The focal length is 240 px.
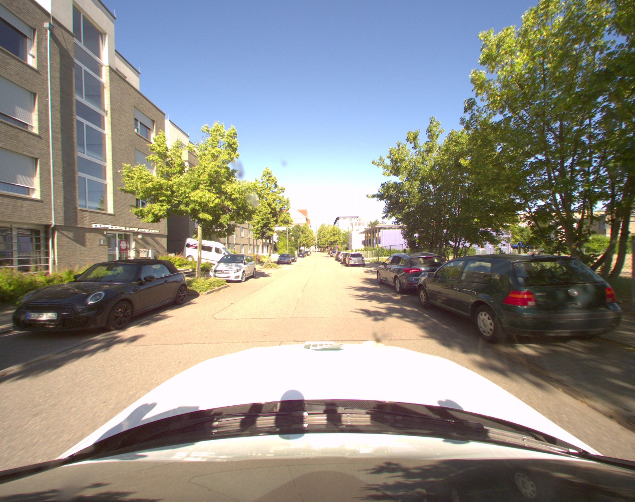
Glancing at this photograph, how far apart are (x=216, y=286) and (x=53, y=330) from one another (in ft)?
19.4

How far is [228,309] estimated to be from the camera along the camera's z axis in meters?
6.91

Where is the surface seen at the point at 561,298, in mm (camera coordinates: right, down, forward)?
(3500, 677, 3439)

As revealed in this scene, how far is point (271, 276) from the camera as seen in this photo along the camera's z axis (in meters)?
16.9

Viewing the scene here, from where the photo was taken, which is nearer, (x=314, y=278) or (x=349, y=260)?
(x=314, y=278)

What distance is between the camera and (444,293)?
5.30m

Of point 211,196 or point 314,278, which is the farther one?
point 314,278

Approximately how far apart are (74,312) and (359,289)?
848 cm

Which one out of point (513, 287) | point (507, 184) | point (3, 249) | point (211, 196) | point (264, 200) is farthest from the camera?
point (264, 200)

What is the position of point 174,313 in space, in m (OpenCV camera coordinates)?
(-3.93, 1.68, 6.73)

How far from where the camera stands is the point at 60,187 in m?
11.9

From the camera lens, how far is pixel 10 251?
10.3m

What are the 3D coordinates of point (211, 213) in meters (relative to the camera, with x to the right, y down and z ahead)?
(-4.63, -1.63, 10.61)

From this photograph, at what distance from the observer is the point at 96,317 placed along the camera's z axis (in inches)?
189

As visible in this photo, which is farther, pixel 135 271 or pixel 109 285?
pixel 135 271

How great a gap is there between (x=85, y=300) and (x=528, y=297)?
307 inches

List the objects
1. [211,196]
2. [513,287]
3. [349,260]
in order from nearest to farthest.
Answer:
[513,287]
[211,196]
[349,260]

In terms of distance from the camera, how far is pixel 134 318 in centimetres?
592

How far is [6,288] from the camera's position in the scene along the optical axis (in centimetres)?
692

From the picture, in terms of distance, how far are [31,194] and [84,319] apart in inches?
432

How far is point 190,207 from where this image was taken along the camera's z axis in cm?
1002

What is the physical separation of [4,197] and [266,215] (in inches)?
597

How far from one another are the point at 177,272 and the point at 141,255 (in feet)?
38.5
